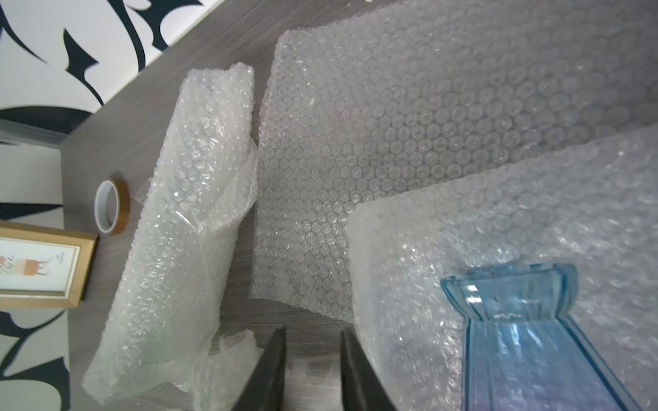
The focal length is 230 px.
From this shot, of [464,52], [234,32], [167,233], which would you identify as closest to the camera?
[464,52]

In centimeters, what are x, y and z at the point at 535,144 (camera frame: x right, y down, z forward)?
(13.7, -3.7, 14.4)

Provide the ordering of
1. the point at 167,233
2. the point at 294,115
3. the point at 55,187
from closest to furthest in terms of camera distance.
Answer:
the point at 167,233
the point at 294,115
the point at 55,187

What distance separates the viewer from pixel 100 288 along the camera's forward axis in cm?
42.5

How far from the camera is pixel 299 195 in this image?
8.89 inches

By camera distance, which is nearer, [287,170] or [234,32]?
[287,170]

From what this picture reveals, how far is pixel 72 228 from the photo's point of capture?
499 millimetres

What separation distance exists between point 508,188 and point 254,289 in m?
0.230

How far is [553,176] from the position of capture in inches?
5.48

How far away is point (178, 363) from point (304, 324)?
0.117 metres

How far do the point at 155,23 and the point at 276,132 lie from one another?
29.6 centimetres

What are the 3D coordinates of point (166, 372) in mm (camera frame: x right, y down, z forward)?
(-135, 138, 207)

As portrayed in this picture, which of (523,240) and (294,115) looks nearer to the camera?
(523,240)

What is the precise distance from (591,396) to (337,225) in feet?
0.565

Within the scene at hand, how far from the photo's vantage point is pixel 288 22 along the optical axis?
248mm

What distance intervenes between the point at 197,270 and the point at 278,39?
0.239m

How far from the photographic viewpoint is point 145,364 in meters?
0.203

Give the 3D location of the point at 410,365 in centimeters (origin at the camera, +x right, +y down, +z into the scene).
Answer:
(7.1, 11.2, 17.5)

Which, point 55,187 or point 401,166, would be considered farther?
point 55,187

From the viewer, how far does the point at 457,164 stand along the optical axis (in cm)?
16.4

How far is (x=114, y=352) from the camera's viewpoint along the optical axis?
205 mm

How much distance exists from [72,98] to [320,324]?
2.040ft

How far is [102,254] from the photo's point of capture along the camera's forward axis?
42.4cm
